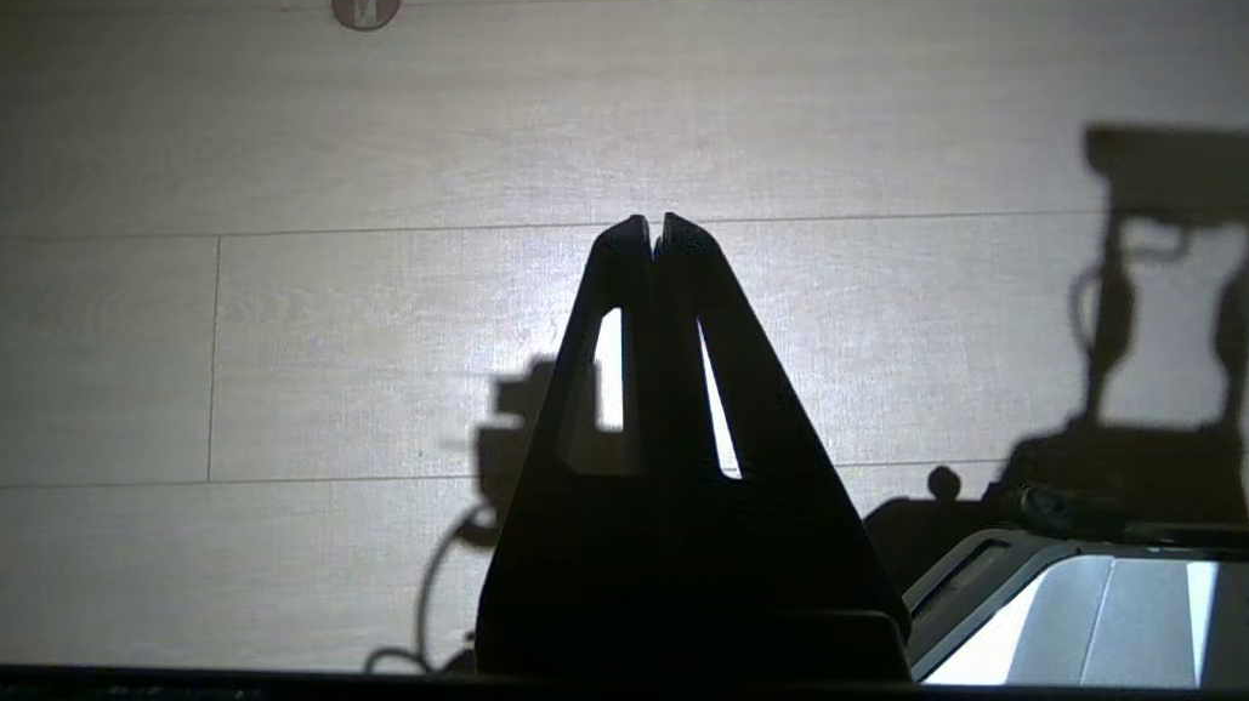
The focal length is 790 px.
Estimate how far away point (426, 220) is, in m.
0.646
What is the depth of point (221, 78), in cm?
66.7
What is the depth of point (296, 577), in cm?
60.2
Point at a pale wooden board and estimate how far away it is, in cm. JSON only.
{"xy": [6, 357], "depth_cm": 63.3}
